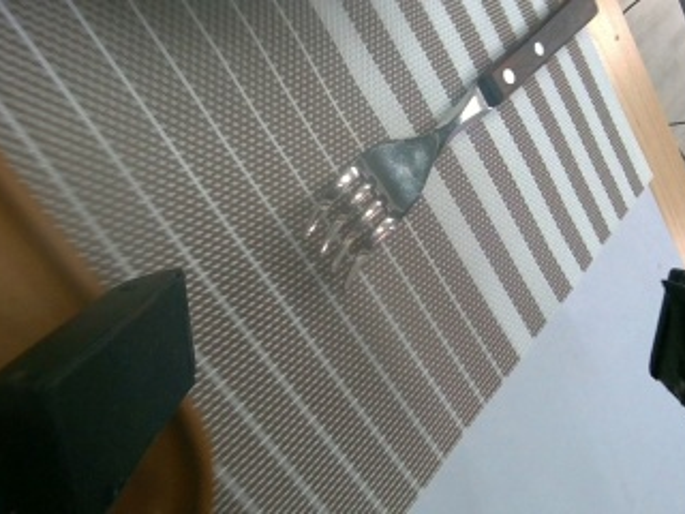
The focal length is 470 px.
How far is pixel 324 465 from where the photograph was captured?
12.9cm

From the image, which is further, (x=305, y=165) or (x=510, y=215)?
(x=510, y=215)

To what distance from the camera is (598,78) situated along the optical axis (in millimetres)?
226

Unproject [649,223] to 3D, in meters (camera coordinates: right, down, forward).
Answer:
(0.167, -0.018, 0.240)

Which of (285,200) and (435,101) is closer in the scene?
(285,200)

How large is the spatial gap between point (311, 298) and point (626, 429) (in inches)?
6.87

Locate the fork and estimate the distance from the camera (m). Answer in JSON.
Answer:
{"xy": [397, 180], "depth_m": 0.150}

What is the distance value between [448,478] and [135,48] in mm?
154

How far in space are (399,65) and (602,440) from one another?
7.06 inches

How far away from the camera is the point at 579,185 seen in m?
0.206

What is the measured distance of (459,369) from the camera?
0.518 ft

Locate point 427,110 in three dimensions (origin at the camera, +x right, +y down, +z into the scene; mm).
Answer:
(30, -51, 161)

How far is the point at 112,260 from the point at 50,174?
22mm

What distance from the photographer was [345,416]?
0.134m

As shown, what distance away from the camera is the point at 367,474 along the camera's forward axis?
0.447ft

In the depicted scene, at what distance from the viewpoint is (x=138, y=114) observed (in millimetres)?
114

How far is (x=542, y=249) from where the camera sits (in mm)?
188

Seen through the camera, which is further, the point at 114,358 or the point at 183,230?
the point at 183,230
